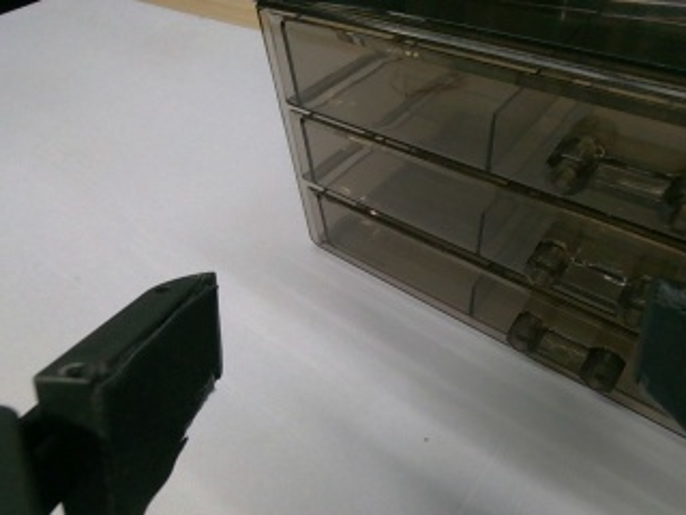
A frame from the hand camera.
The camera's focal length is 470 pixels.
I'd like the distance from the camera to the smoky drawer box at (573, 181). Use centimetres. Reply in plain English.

From the lens, the smoky drawer box at (573, 181) is about 9.9 cm away.

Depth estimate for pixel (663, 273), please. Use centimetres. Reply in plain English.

In this image, the depth of pixel (663, 273) is roughly 11.0 cm.

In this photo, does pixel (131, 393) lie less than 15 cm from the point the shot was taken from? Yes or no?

yes

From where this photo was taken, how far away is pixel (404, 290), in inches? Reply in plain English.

Relative to the camera, pixel (404, 290) sits at a depth of 7.5 in.

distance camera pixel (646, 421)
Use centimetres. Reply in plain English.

The camera sees pixel (646, 421) at a depth of 14.2 cm.

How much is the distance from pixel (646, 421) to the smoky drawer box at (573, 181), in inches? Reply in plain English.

The real-world distance between pixel (646, 421) and the smoky drawer box at (573, 181) is approximately 3.7 in.

